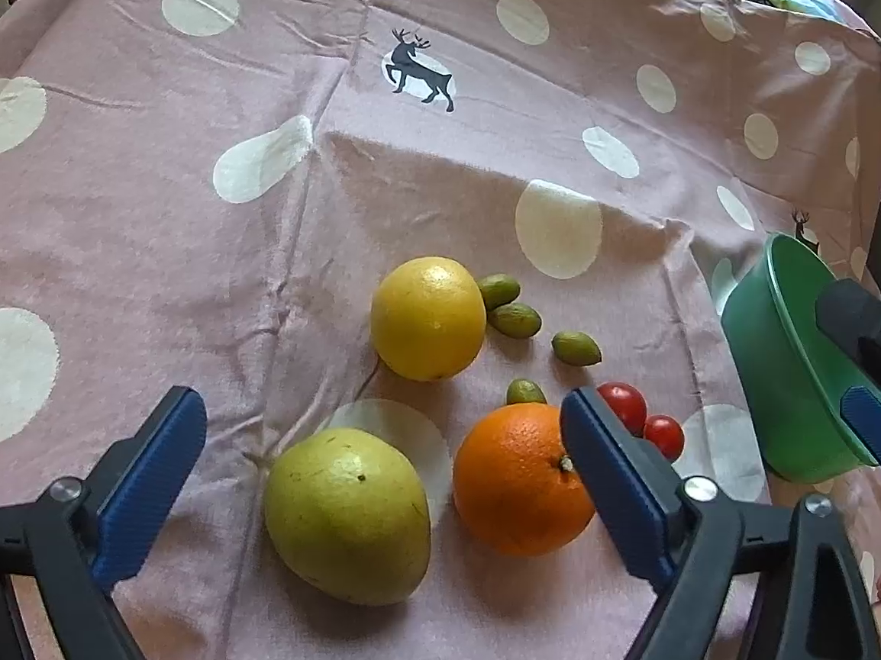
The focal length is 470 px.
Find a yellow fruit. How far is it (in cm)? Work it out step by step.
Position in the image: (427, 310)
Endpoints: (428, 257), (428, 380)
Apparent size = 380 - 257 = 123 px
Actual size ≈ 5.2 cm
Depth = focal length × actual size / apparent size = 470 × 5.2 / 123 = 19.9 cm
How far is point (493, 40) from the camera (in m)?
0.437
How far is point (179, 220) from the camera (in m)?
0.230
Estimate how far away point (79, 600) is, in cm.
4.0
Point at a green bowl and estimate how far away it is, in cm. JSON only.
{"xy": [779, 299], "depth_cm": 21.3}
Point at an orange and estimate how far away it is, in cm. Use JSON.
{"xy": [521, 496], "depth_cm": 14.5}
